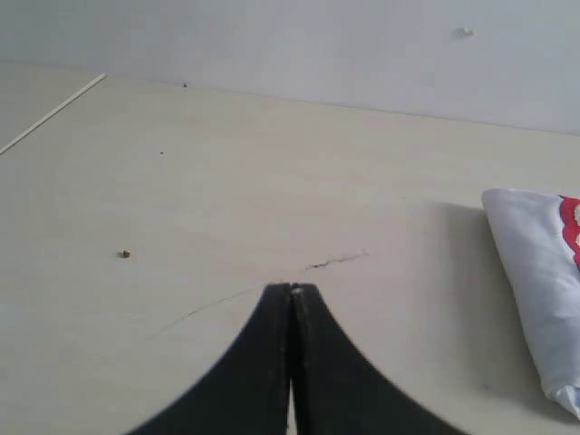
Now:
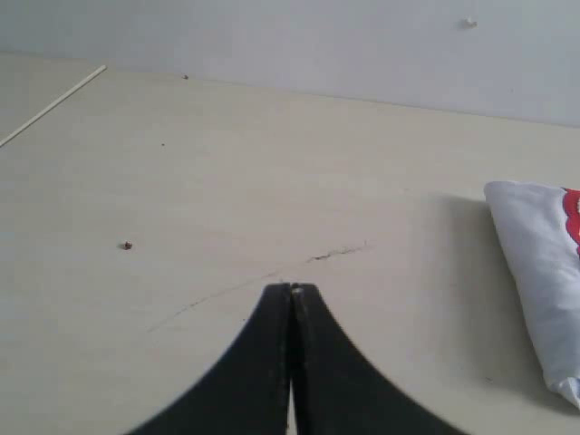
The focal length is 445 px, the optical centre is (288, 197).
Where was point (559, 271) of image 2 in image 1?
[557, 279]
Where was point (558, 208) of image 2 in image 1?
[555, 216]
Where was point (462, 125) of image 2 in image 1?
[459, 133]
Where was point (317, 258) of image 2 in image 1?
[315, 266]
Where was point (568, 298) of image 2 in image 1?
[566, 306]
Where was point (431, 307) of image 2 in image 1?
[429, 315]
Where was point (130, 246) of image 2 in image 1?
[129, 254]
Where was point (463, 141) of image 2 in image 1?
[460, 149]
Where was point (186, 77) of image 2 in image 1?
[185, 85]
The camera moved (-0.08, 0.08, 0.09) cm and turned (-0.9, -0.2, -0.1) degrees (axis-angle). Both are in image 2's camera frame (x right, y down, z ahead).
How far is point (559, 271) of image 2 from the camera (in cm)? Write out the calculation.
Same point in image 1: (557, 279)
Lens distortion: small
Without the rotation = (557, 279) rotated by (0.9, 0.2, 0.1) degrees = (558, 272)
Parallax in x = 558 - 559 = -1 px, too small to triangulate
Estimated depth ≈ 32.8 cm
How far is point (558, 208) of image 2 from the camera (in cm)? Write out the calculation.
Same point in image 1: (555, 216)
Lens distortion: small
Without the rotation = (555, 216) rotated by (0.9, 0.2, 0.1) degrees = (557, 210)
Parallax in y = 210 - 208 = 2 px, too small to triangulate
Estimated depth ≈ 39.4 cm
